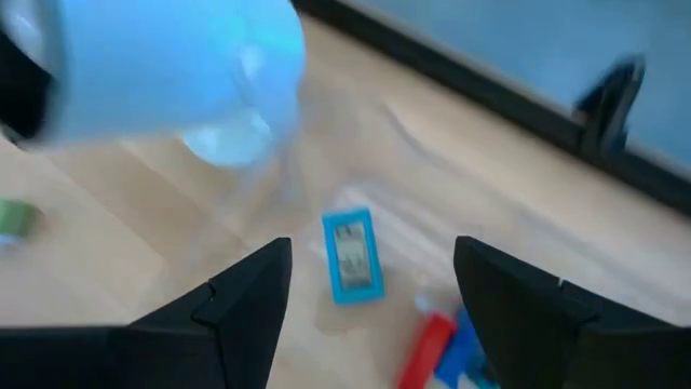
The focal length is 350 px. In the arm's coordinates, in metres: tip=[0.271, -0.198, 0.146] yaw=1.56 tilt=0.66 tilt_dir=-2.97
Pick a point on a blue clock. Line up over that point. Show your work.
Blue clock: pixel (353, 256)
Spot straight below the gripper: (386, 278)
Offset right in the image: about -0.022 m
Offset up in the image: about 0.014 m
Image right, in the arm's axes = (cos(yaw), sin(yaw)) = (cos(1.56), sin(1.56)) = (0.011, 1.000)
Image up, in the arm's axes = (-sin(yaw), cos(yaw)) = (-1.000, 0.011)
Move = offset right * image right + offset up * image up = -0.022 * (0.011, 1.000) + 0.014 * (-1.000, 0.011) = (-0.014, -0.022) m
New position = tip + move = (0.271, -0.198) + (-0.014, -0.022) = (0.257, -0.220) m
Length of the move = sqrt((-0.014)^2 + (-0.022)^2) = 0.026 m
Lined up before the move (within 0.02 m)? 0.026 >= 0.02, so no
